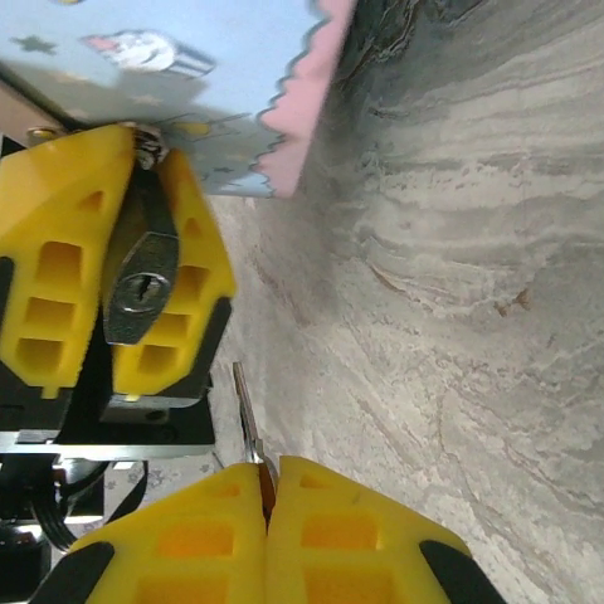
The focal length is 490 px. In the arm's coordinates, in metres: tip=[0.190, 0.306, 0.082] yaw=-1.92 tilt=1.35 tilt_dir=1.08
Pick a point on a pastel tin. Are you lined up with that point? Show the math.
Pastel tin: at (146, 64)
Where the gripper would land if it went straight down: (558, 438)
Gap right in the picture ≈ -0.022 m
Gap up in the picture ≈ 0.077 m
Picture right, in the arm's axes = (cos(yaw), sin(yaw)) = (cos(-1.92), sin(-1.92)) = (-0.342, -0.940)
Picture up, in the arm's axes = (-sin(yaw), cos(yaw)) = (0.940, -0.342)
Move = gap right * picture right + gap up * picture up = -0.022 * (-0.342, -0.940) + 0.077 * (0.940, -0.342) = (0.080, -0.006) m
Target = tip + move = (0.190, 0.306) + (0.080, -0.006) = (0.270, 0.300) m
Distance to move = sqrt(0.080^2 + (-0.006)^2) = 0.080 m
Lined up (within 0.02 m)? 0.080 >= 0.02, so no
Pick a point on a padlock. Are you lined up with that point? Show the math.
Padlock: at (136, 292)
Where the gripper would land if it went straight down: (558, 438)
Gap right in the picture ≈ -0.031 m
Gap up in the picture ≈ 0.032 m
Picture right, in the arm's axes = (cos(yaw), sin(yaw)) = (cos(-1.92), sin(-1.92)) = (-0.342, -0.940)
Picture up, in the arm's axes = (-sin(yaw), cos(yaw)) = (0.940, -0.342)
Move = gap right * picture right + gap up * picture up = -0.031 * (-0.342, -0.940) + 0.032 * (0.940, -0.342) = (0.041, 0.018) m
Target = tip + move = (0.190, 0.306) + (0.041, 0.018) = (0.231, 0.324) m
Distance to move = sqrt(0.041^2 + 0.018^2) = 0.045 m
Lined up (within 0.02 m)? 0.045 >= 0.02, so no
